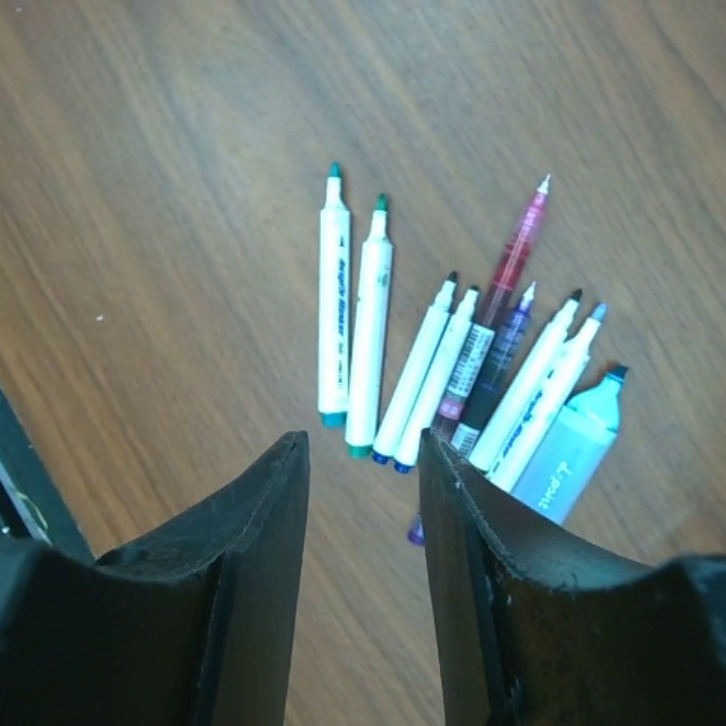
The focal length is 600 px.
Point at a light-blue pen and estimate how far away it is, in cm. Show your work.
Pixel: (583, 434)
Edges: (554, 422), (606, 454)
Span in the image = √((606 − 554)² + (454 − 422)²) = 61 px
Actual span ≈ 2.3 cm
Depth = focal length × actual span ÷ span in the image = 600 × 2.3 ÷ 61 = 22.6 cm
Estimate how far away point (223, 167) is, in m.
0.263
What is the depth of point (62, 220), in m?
0.283
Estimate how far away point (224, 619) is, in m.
0.064
